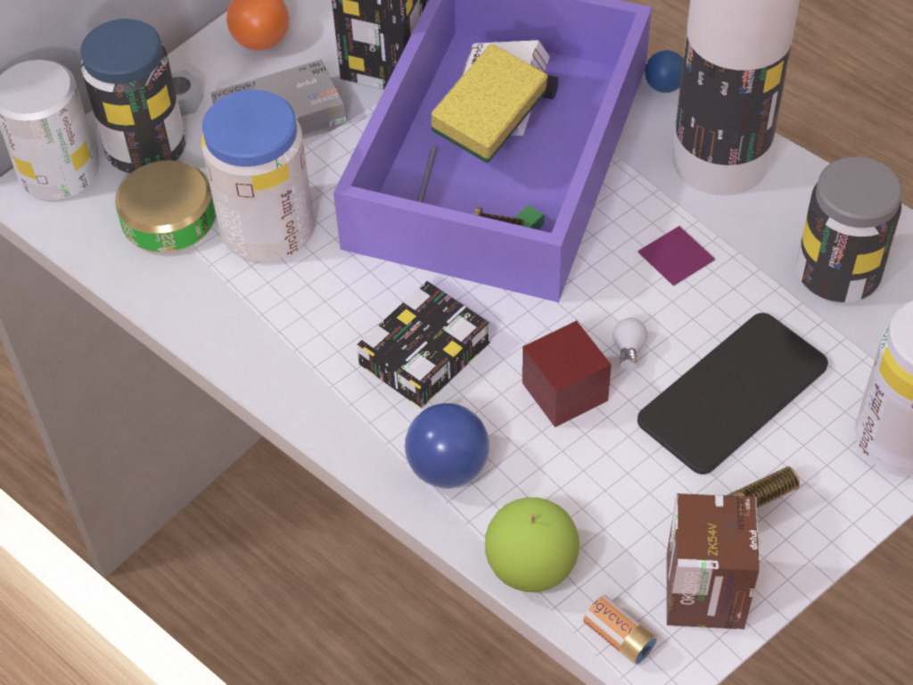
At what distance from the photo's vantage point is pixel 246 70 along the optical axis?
159.6cm

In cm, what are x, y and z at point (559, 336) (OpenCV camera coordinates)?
(8.3, -0.5, 133.0)

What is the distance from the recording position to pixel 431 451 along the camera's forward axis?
126.1 centimetres

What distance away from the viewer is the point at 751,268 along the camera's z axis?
4.701ft

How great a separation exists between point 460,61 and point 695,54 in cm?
28.8

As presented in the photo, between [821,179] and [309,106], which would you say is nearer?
[821,179]

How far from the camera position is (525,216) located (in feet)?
4.758

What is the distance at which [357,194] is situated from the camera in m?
1.394

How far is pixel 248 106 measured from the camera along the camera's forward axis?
1.373m

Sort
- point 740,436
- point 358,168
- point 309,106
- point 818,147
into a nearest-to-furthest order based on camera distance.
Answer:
point 740,436 → point 358,168 → point 309,106 → point 818,147

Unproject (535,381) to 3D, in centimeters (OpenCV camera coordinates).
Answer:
(6.4, 3.1, 133.4)

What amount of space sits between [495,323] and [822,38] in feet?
4.693

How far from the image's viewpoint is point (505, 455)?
132.5cm

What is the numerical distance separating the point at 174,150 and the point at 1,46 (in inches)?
6.88

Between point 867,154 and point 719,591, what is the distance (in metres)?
1.448

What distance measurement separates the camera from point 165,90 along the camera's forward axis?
145.5cm

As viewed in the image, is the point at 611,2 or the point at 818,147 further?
the point at 818,147
